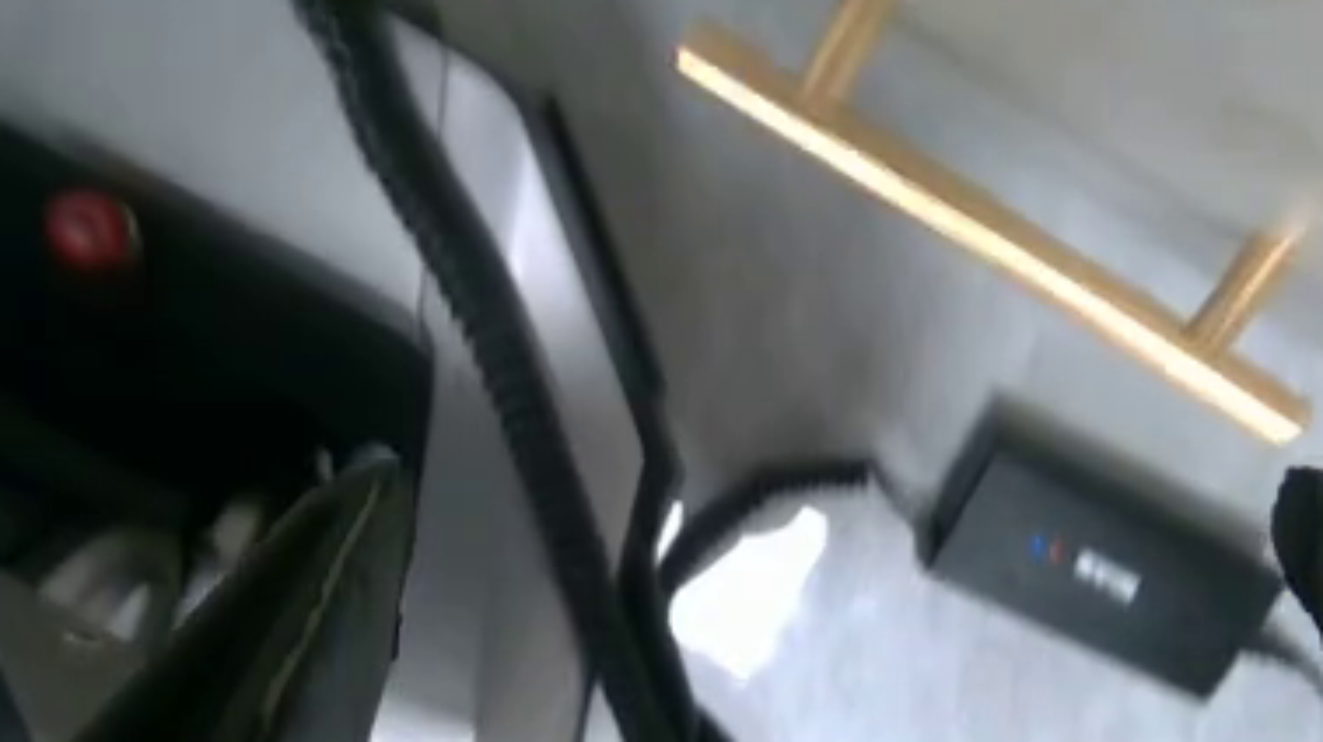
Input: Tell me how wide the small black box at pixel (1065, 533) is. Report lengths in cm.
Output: 11.1 cm
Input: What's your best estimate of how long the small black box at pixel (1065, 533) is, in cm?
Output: 22.3 cm
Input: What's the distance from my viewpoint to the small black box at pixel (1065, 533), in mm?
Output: 693 mm
